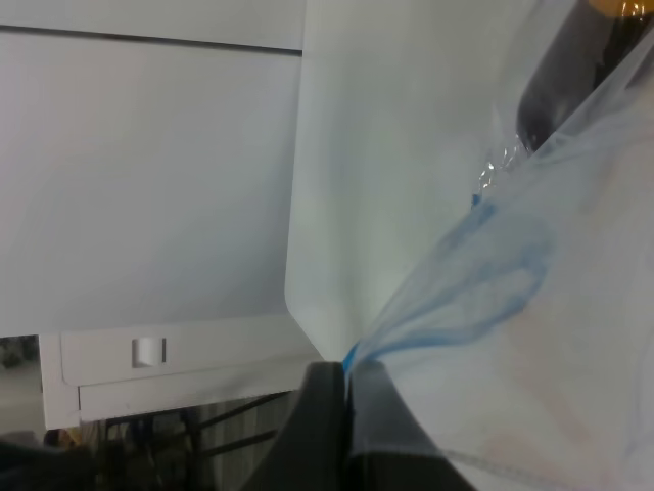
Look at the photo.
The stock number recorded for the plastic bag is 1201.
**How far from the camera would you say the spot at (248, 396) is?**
Along the camera's viewing axis, the spot at (248, 396) is 61.0 inches out.

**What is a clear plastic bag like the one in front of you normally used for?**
Holding or carrying items

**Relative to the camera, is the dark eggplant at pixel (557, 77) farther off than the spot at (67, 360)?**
no

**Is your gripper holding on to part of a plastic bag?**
Yes, it is.

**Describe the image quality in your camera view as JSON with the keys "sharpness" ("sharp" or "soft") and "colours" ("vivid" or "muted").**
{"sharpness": "soft", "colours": "muted"}

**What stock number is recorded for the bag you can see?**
1201

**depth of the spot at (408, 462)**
The range from the camera to the spot at (408, 462) is 3.3 inches.

